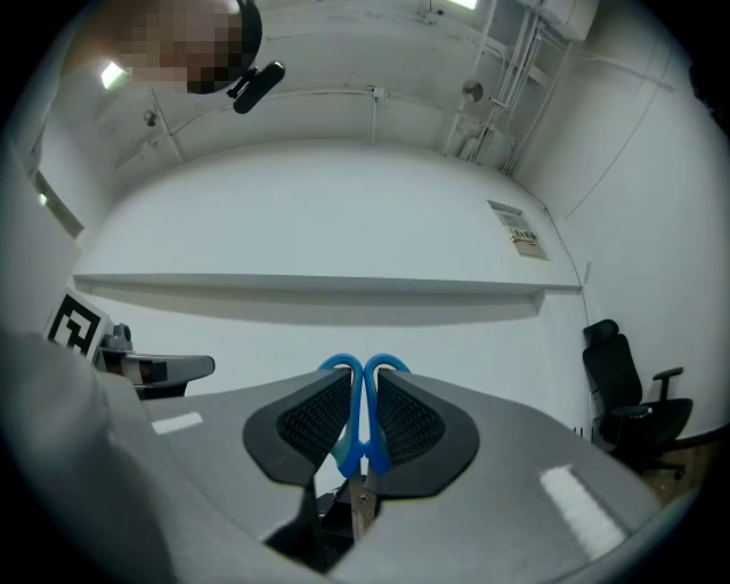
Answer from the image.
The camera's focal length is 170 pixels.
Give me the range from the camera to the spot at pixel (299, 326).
71.8 cm
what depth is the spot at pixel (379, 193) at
93.8 cm
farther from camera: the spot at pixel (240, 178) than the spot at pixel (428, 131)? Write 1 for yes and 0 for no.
0
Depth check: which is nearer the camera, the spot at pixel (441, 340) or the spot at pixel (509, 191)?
The spot at pixel (441, 340)
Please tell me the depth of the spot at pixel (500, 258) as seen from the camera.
80.3 cm
